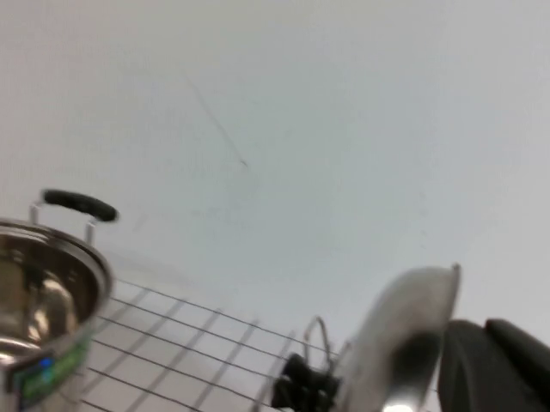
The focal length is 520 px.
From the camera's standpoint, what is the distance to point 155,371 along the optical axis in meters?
0.53

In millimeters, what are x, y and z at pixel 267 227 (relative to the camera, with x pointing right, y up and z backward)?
(-7, -13, -624)

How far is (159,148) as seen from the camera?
0.63m

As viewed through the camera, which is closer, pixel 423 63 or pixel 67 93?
pixel 423 63

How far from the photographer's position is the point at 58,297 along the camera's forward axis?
1.573 feet

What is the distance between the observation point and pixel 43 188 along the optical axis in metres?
0.68

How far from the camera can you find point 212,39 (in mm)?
574

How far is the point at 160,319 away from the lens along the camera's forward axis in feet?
2.02

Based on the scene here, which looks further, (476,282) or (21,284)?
(476,282)

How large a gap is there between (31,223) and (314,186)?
11.52 inches

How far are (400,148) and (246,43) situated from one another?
0.20 meters

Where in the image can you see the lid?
[404,334]

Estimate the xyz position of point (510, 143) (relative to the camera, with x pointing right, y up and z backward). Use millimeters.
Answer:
(230, 71, -511)

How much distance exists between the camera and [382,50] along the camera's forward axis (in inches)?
20.22

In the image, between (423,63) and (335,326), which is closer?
(423,63)

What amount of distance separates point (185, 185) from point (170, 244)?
82mm

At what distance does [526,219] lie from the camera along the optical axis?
0.53 metres

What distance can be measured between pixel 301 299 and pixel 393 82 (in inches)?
10.93
